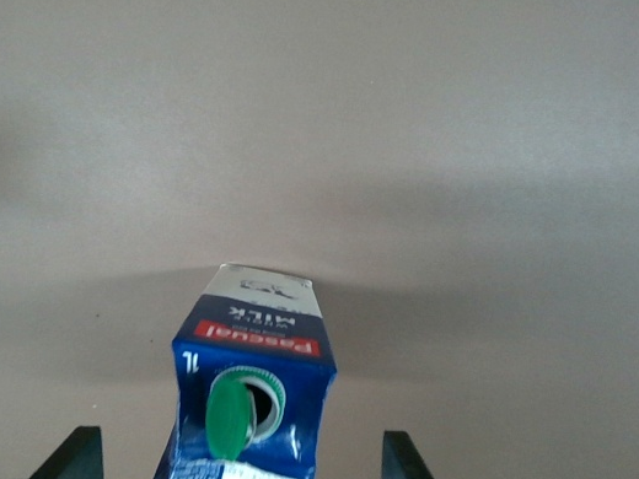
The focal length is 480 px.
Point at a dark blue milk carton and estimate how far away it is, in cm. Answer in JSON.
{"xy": [253, 358], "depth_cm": 20.2}
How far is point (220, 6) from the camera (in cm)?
34.4
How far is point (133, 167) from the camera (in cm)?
36.7
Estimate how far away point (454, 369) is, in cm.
40.3
